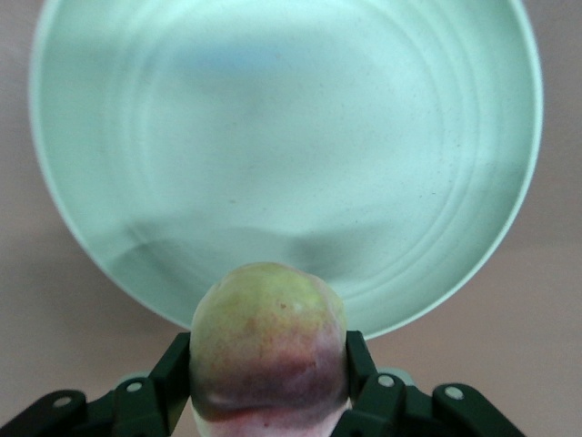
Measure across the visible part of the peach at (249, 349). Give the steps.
Actual span ≈ 6.1 cm
Opposite edges: (190, 349), (345, 349)
Apparent span = 345 - 190 = 155 px
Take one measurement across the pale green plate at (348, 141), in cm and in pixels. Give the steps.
Actual span ≈ 23.9 cm
Opposite edges: (43, 168), (533, 168)
Apparent span = 533 - 43 = 490 px
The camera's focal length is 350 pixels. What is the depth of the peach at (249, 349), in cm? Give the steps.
Distance from the camera = focal length · actual span / apparent span = 350 · 6.1 / 155 = 13.8 cm
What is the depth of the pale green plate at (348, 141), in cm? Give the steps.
Distance from the camera = focal length · actual span / apparent span = 350 · 23.9 / 490 = 17.1 cm
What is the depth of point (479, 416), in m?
0.10
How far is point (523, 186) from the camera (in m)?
0.17
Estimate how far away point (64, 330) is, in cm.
25.6
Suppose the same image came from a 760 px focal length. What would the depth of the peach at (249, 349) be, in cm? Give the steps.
Distance from the camera = focal length · actual span / apparent span = 760 · 6.1 / 155 = 29.9 cm
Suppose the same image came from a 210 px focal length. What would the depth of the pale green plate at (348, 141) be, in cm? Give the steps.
Distance from the camera = focal length · actual span / apparent span = 210 · 23.9 / 490 = 10.2 cm
